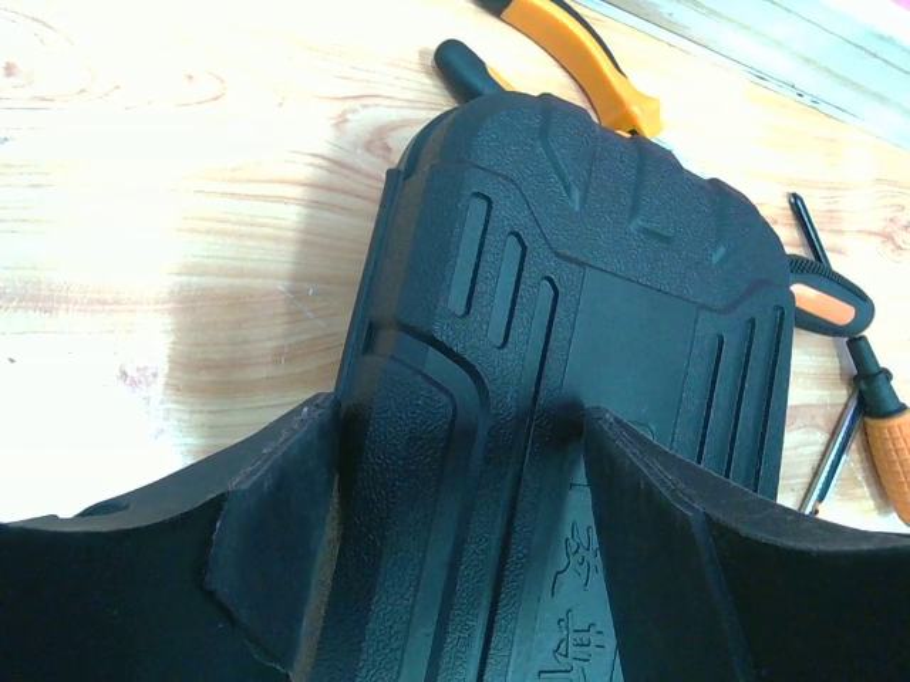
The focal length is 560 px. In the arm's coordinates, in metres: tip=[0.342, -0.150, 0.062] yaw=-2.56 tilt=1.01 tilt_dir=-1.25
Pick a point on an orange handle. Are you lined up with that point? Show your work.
Orange handle: at (886, 461)
Spot straight below the gripper: (461, 415)
Gap right in the picture ≈ 0.254 m
Gap up in the picture ≈ -0.025 m
Picture right, in the arm's axes = (cos(yaw), sin(yaw)) = (cos(-2.56), sin(-2.56)) = (-0.836, -0.549)
Picture up, in the arm's axes = (-sin(yaw), cos(yaw)) = (0.549, -0.836)
Move = gap right · picture right + gap up · picture up = 0.254 · (-0.836, -0.549) + (-0.025) · (0.549, -0.836) = (-0.226, -0.119) m
Target = tip + move = (0.342, -0.150) + (-0.226, -0.119) = (0.116, -0.269) m
Length of the move = √((-0.226)² + (-0.119)²) = 0.255 m
Lined up (within 0.02 m)? 0.255 ≥ 0.02, so no
